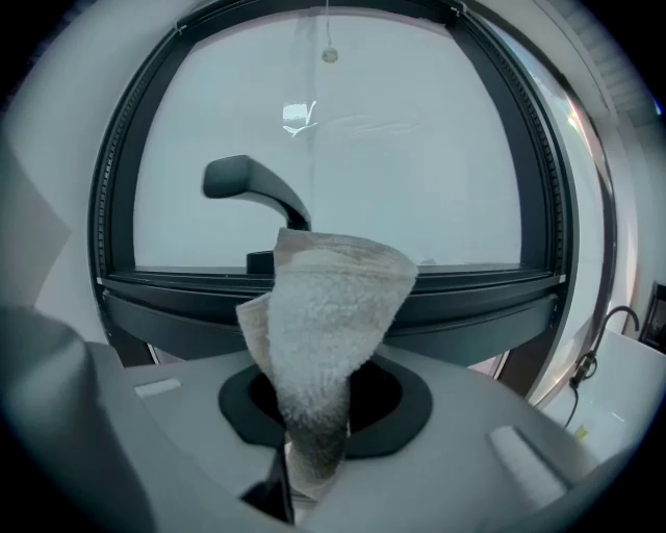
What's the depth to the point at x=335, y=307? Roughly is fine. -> 3 inches or so.
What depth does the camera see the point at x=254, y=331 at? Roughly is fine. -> 3 inches.
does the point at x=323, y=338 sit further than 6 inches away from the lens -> No.
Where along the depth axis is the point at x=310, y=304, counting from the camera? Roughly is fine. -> Its depth is about 3 inches.
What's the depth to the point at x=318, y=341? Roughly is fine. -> Depth: 3 inches.
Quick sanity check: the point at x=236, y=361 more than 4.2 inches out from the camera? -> No.
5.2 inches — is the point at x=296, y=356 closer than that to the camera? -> Yes.
